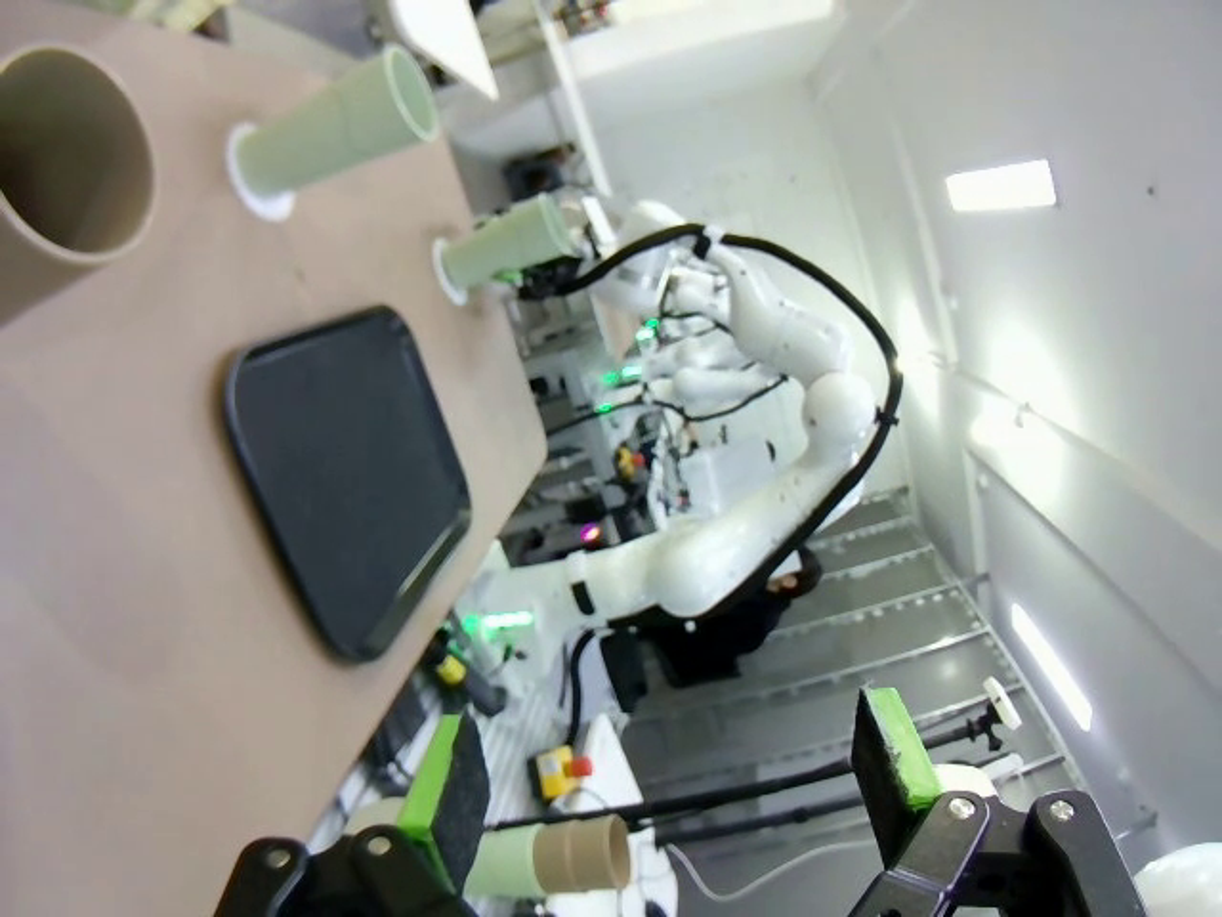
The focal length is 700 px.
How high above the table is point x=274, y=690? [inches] ~0.0 inches
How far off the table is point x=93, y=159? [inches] ~5.2 inches
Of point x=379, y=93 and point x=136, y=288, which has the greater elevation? point x=379, y=93
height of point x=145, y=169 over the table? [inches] ~6.1 inches
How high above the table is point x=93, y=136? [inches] ~5.4 inches
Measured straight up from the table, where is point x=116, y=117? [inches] ~5.9 inches
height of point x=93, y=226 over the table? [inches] ~4.9 inches
